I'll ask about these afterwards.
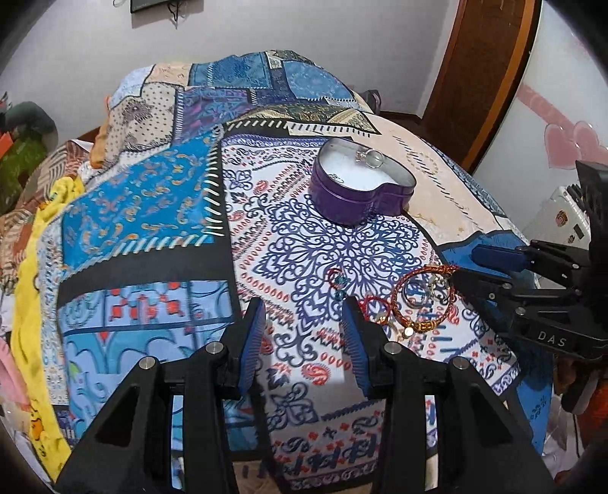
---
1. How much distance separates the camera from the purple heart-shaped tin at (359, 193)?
About 0.167 m.
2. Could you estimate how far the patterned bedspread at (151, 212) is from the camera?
About 0.177 m.
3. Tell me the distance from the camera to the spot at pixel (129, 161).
About 0.344 m.
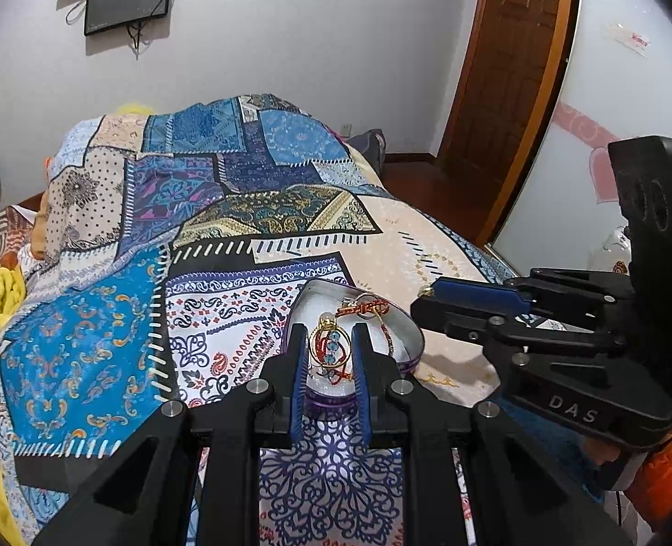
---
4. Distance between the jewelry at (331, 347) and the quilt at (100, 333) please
About 0.195 m.
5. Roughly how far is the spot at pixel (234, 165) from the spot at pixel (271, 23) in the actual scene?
About 1.038 m.
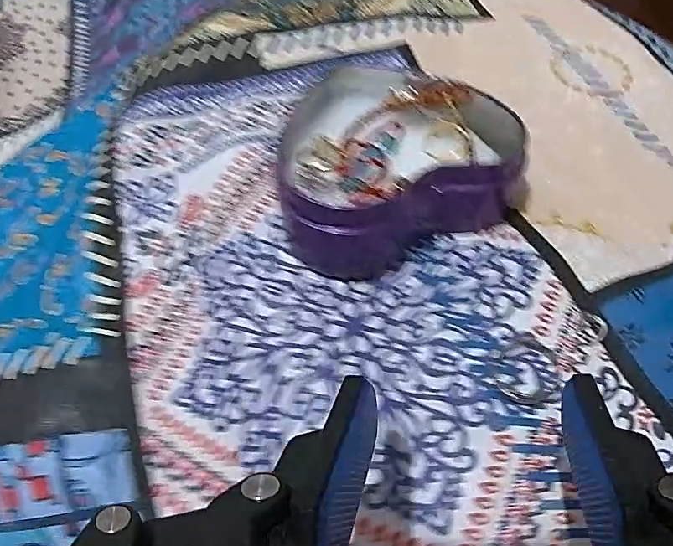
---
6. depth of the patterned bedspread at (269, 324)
About 0.183 m.
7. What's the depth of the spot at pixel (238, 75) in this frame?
About 0.269 m.
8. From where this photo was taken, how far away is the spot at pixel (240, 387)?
About 0.173 m.
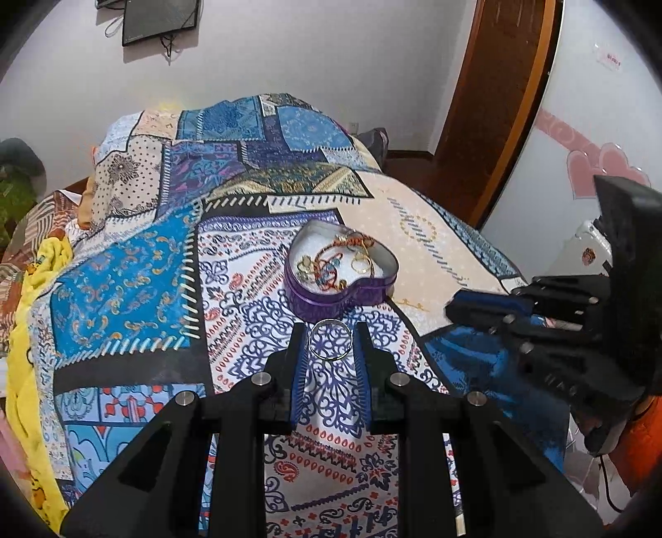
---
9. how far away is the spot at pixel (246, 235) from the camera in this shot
About 0.257 m.
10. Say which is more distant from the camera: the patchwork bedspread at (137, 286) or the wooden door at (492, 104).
The wooden door.
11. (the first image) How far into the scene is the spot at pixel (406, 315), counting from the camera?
About 0.144 m.
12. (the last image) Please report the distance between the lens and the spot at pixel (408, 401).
About 0.068 m.
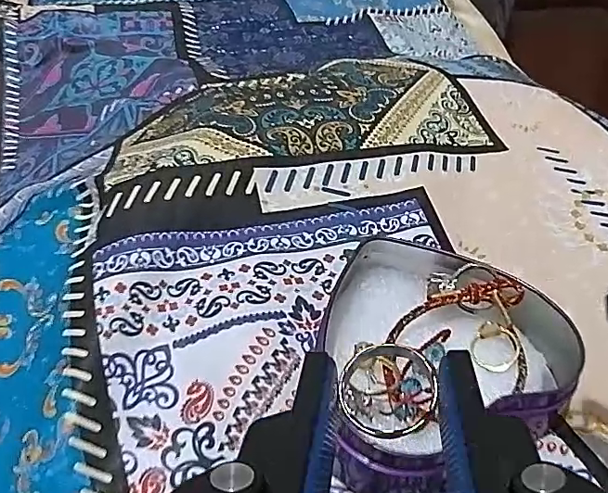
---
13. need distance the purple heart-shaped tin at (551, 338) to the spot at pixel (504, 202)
About 0.117 m.
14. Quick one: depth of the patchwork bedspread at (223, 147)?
About 0.295 m.
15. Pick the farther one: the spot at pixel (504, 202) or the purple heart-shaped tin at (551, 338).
The spot at pixel (504, 202).
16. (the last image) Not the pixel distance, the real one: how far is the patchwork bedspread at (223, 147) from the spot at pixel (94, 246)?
About 0.087 m.
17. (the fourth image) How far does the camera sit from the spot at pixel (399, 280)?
About 0.254 m.
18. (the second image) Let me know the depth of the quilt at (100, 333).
About 0.174 m.
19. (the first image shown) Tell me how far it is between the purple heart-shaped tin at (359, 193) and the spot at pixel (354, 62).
About 1.726 m.
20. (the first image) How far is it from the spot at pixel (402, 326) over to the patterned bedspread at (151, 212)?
About 0.223 m.
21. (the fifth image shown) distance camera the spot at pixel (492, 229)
About 0.284 m.
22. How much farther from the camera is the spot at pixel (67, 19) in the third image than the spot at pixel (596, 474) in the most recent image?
0.319 m.
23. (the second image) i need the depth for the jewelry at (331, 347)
About 0.184 m.
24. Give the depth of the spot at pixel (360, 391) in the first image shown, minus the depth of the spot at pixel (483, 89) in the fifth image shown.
-0.267 m.
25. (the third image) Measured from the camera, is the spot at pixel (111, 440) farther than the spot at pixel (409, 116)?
No.
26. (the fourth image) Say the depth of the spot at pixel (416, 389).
About 0.072 m.
